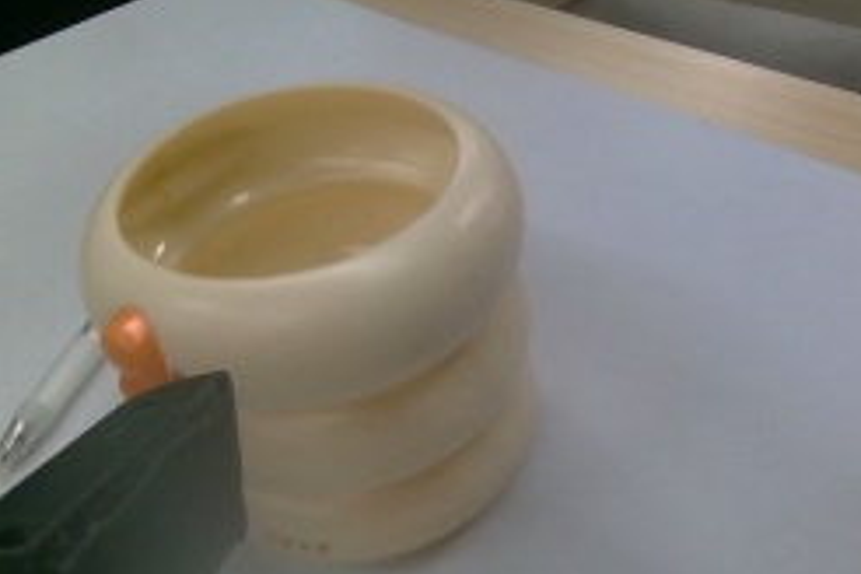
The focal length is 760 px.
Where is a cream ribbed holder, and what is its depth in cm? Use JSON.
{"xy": [299, 243], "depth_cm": 21.4}
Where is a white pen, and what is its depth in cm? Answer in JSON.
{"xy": [78, 362], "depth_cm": 27.5}
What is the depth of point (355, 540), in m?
0.193
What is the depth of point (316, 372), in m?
0.152
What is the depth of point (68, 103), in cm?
41.5
